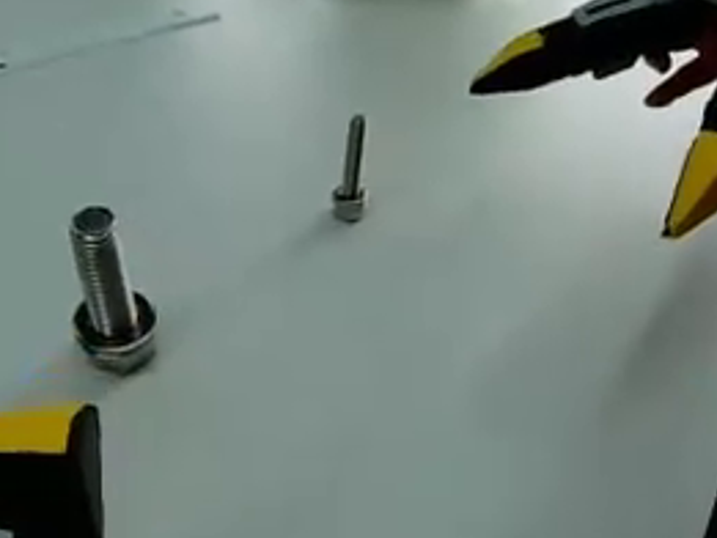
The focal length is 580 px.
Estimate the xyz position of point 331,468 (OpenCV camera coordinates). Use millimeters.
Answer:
(-11, 75, 209)

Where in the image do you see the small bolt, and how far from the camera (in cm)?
(350,168), 31.2 cm

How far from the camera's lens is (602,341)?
273 mm

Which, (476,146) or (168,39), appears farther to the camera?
(168,39)

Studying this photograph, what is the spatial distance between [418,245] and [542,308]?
0.08 m

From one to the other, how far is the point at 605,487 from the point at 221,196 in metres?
0.25

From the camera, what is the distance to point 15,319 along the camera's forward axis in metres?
0.24

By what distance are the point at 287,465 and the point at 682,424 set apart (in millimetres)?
175

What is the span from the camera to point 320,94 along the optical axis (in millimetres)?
458

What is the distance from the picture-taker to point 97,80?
0.44 metres

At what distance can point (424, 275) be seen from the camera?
30.0 cm

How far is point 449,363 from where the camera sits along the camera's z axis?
0.26 m

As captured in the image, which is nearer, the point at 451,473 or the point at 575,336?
the point at 451,473

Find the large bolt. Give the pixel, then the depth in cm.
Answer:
[111, 292], 20.8 cm

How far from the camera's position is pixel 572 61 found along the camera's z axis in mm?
263

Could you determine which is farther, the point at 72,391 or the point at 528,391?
the point at 528,391

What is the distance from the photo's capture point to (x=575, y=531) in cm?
19.3

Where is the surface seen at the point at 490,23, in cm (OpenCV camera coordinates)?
(17.4, -32.1, 70.2)

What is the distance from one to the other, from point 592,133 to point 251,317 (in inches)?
13.90
